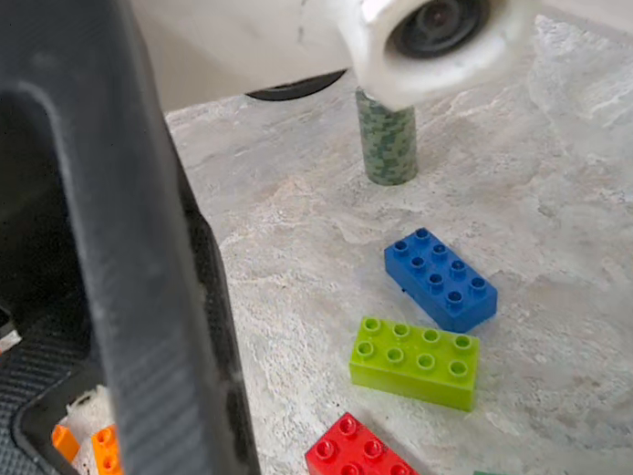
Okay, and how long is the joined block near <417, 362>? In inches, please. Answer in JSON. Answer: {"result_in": 2.6}
